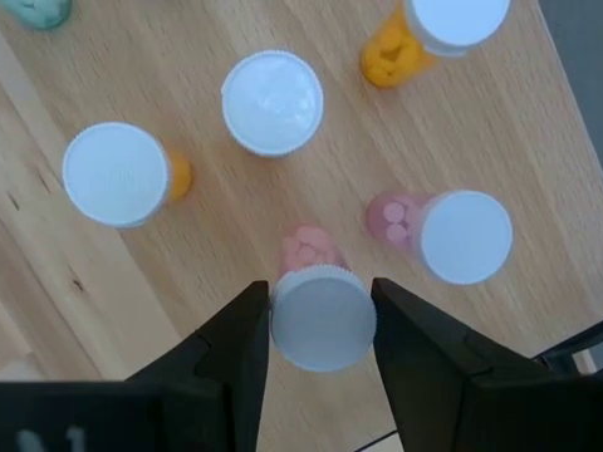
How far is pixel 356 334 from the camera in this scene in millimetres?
99

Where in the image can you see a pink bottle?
(310, 249)

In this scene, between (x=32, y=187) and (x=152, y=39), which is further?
(x=32, y=187)

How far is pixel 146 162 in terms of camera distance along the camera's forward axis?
10.1 centimetres

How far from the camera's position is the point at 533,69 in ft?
0.565

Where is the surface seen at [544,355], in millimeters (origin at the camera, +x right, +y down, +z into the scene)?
(112, 60, 192)

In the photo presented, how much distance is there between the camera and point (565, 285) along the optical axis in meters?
0.187

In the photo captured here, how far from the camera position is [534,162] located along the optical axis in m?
0.177

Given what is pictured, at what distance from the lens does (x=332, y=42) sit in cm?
16.2

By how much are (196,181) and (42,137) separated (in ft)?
0.657

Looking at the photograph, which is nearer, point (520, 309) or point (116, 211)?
point (116, 211)

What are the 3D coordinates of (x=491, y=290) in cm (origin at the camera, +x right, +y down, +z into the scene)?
(8.4, 2.9, 18.3)

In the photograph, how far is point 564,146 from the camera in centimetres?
17.8

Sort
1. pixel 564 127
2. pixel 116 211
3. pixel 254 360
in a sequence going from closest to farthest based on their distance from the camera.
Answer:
pixel 254 360 → pixel 116 211 → pixel 564 127

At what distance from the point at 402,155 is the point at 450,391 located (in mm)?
121

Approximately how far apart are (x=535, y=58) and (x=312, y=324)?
0.495 ft

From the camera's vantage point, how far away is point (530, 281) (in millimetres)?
185

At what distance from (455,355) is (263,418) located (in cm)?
13.7
